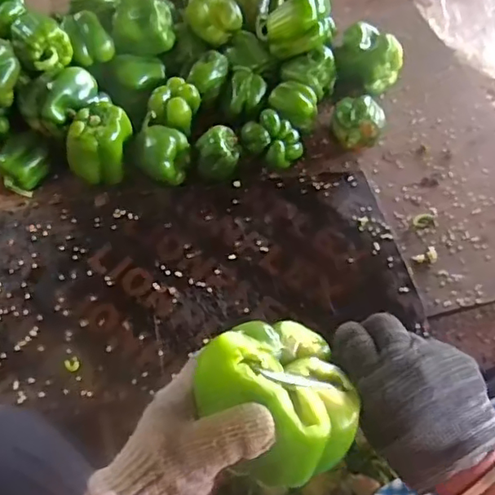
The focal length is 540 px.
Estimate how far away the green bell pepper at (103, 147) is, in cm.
69.5
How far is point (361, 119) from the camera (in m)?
0.682
